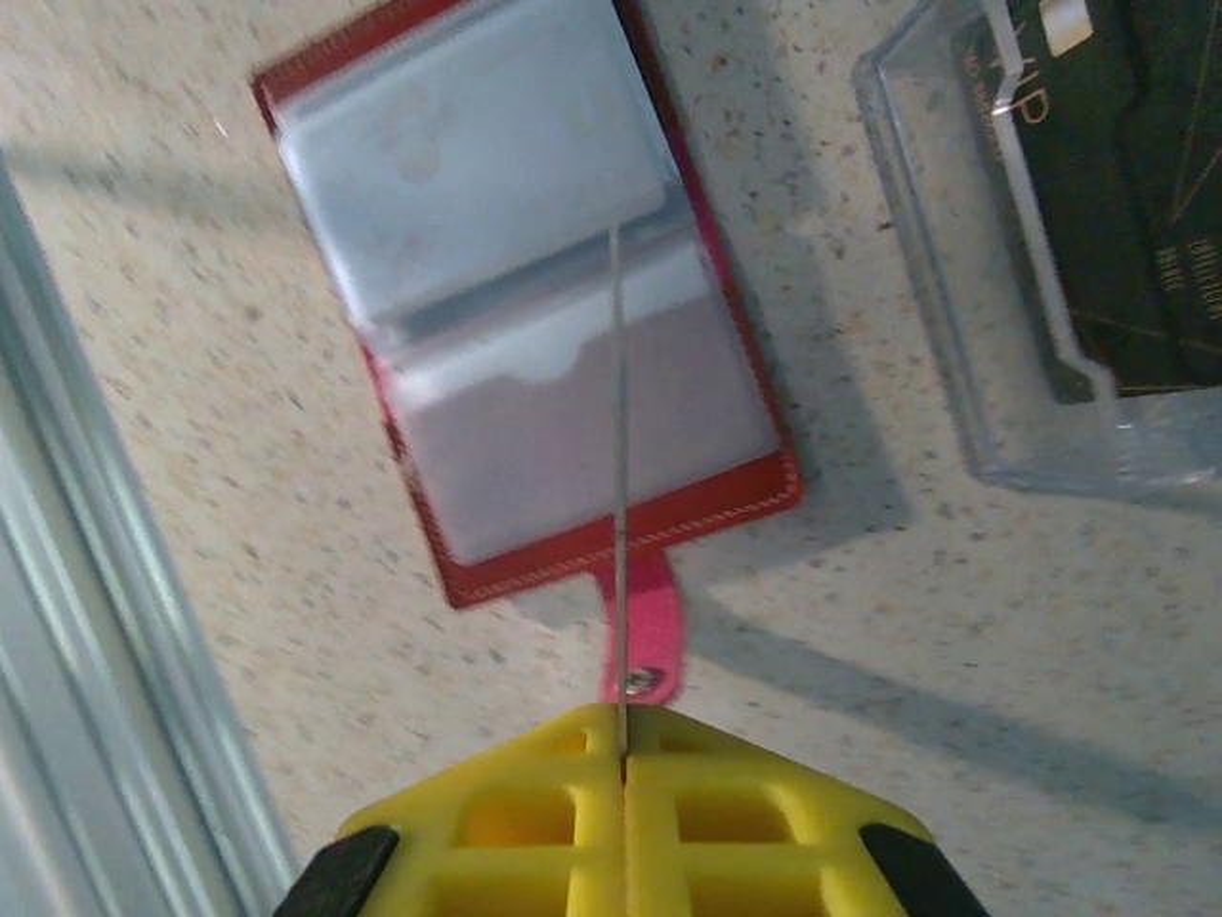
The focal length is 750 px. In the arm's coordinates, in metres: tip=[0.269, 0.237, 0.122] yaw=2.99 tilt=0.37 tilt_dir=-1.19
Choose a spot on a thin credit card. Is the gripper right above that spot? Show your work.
Thin credit card: pixel (619, 478)
Going straight down, the gripper lands at: (700, 544)
Gap right in the picture: about -0.021 m
Gap up in the picture: about 0.018 m
Picture right, in the arm's axes = (cos(yaw), sin(yaw)) = (cos(2.99), sin(2.99)) = (-0.989, 0.151)
Picture up, in the arm's axes = (-sin(yaw), cos(yaw)) = (-0.151, -0.989)
Move = gap right * picture right + gap up * picture up = -0.021 * (-0.989, 0.151) + 0.018 * (-0.151, -0.989) = (0.018, -0.021) m
New position = tip + move = (0.269, 0.237) + (0.018, -0.021) = (0.287, 0.216) m
Distance to move = sqrt(0.018^2 + (-0.021)^2) = 0.028 m
Lined up (within 0.02 m)? 0.028 >= 0.02, so no
